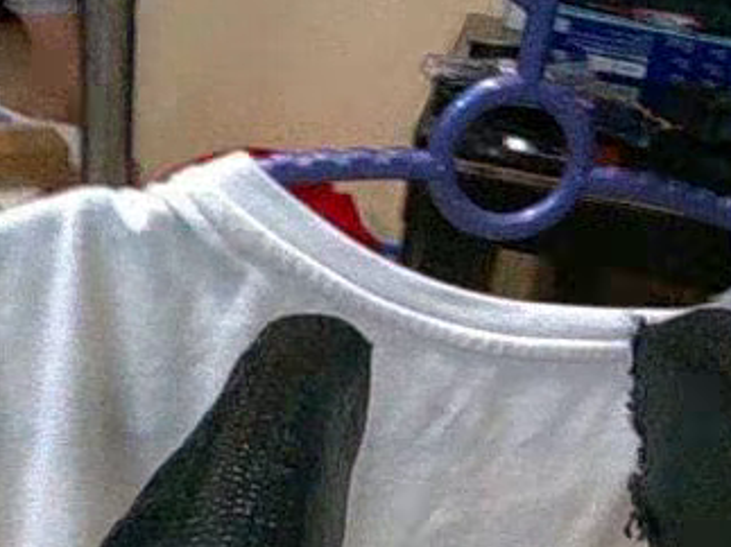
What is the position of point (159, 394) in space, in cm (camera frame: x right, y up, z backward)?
(-6.3, -3.8, -29.1)

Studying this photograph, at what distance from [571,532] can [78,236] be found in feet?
0.621

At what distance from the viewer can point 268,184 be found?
10.54 inches

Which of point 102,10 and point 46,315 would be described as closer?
point 46,315

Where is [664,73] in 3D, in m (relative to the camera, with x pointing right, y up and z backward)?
(0.356, 0.238, -1.069)

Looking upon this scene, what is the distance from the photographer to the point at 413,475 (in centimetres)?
30.1

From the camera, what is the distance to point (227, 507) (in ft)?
0.224

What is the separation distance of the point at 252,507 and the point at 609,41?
108.7cm

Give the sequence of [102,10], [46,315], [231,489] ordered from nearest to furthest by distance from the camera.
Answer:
1. [231,489]
2. [46,315]
3. [102,10]

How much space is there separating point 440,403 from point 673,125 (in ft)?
2.361

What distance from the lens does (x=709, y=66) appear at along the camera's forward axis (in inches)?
41.42

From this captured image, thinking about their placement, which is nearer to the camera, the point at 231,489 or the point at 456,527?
the point at 231,489

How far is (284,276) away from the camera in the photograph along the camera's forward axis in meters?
0.277

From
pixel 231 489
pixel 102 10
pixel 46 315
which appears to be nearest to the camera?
pixel 231 489

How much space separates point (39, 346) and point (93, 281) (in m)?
0.025

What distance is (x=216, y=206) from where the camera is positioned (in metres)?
0.271

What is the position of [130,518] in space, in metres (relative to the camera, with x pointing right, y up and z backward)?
(-0.017, -0.018, -0.070)

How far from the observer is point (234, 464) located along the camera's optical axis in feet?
0.235

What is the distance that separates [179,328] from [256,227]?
41 mm

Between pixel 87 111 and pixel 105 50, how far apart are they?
1.16 inches

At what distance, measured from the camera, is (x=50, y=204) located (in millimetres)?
270

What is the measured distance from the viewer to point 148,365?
287 millimetres
